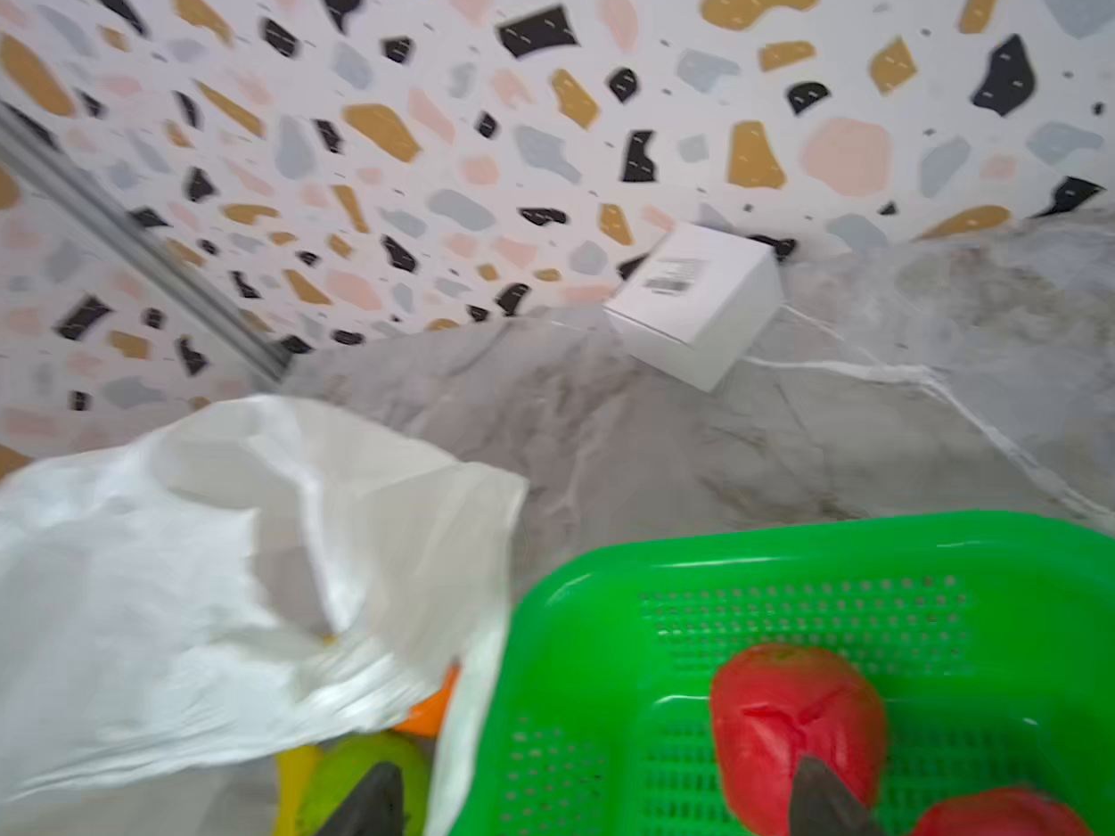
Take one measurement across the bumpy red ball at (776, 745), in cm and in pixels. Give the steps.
True size ≈ 6.7 cm
Edge pixels: (715, 752), (887, 733)
Size in the image = √((887 − 715)² + (752 − 733)²) = 173 px
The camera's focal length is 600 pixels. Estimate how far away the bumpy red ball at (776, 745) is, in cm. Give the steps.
Distance from the camera = focal length × true size ÷ size in the image = 600 × 6.7 ÷ 173 = 23.2 cm
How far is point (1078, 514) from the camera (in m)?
0.288
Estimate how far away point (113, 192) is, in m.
0.613
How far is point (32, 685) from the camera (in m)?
0.186
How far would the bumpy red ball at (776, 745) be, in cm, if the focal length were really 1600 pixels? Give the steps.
Distance from the camera = focal length × true size ÷ size in the image = 1600 × 6.7 ÷ 173 = 62.0 cm
